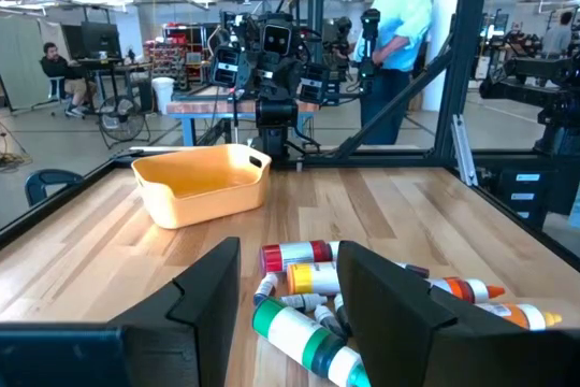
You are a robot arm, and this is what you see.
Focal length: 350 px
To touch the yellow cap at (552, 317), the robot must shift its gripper 10 inches to the right, 6 inches down and 6 inches forward.
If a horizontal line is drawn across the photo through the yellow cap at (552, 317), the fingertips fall above it.
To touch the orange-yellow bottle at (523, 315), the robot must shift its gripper 8 inches to the right, 6 inches down and 6 inches forward.
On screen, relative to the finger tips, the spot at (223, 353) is lower.
